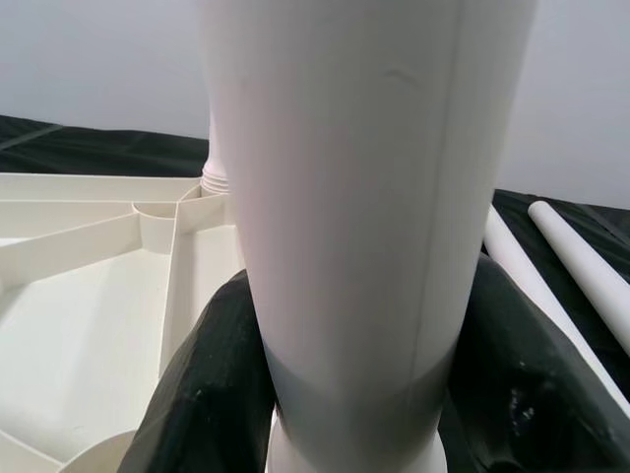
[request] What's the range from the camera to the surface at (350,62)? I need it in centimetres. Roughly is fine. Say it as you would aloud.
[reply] Five centimetres
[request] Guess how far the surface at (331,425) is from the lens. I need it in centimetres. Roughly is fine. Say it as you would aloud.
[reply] Seven centimetres
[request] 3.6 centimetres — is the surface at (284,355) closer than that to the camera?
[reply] No
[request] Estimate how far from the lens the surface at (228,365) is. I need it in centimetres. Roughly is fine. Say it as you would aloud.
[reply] Six centimetres
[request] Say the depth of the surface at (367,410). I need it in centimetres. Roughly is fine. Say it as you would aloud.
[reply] Six centimetres
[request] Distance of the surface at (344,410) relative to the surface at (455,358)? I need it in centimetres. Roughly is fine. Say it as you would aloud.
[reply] Two centimetres
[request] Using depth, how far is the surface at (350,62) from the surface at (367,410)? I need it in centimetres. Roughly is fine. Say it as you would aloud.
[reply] Five centimetres
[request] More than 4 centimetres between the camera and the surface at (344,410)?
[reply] Yes
